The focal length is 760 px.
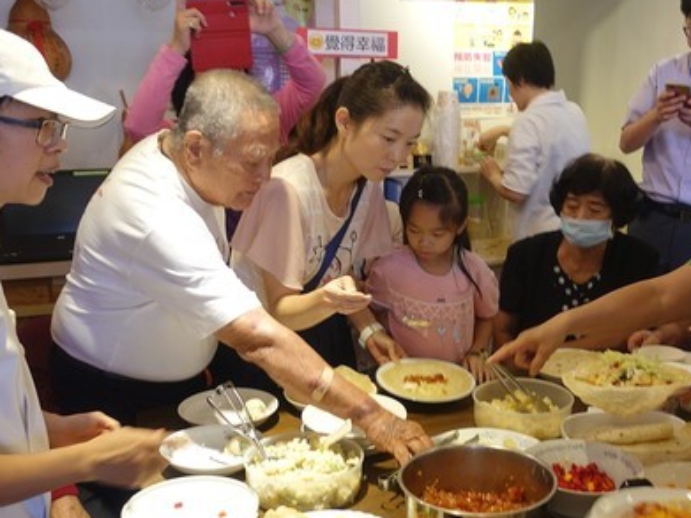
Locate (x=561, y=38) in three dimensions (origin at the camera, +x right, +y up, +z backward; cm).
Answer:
(186, 190, -657)

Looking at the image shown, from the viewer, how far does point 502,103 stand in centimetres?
463

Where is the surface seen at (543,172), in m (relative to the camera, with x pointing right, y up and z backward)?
(1.06, 0.46, -4.04)

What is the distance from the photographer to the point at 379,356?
8.22 ft

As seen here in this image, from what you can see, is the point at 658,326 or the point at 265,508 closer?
the point at 265,508

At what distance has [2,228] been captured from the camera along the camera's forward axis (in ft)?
12.0

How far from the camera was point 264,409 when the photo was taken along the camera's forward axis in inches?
80.7

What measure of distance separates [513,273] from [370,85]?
0.97m

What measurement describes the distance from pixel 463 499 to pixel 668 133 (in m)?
2.99

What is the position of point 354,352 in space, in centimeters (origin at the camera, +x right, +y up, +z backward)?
(4, -36, -289)

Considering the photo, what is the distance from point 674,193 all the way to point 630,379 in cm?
232

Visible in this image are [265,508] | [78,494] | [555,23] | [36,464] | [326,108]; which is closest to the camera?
[36,464]

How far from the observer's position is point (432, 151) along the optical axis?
14.7 ft

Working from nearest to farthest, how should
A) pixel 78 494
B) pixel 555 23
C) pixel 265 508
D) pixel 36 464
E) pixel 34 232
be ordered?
1. pixel 36 464
2. pixel 265 508
3. pixel 78 494
4. pixel 34 232
5. pixel 555 23

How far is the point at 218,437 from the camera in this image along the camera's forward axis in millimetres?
1906

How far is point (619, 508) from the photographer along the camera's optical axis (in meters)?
1.26

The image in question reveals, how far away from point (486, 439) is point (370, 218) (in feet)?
3.85

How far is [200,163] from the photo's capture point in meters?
2.04

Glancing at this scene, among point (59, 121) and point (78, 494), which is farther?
point (78, 494)

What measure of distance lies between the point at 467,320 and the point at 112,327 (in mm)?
1272

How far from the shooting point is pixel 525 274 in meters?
2.90

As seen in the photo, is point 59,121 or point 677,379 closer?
point 59,121

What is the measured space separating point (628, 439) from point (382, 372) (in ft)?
2.55
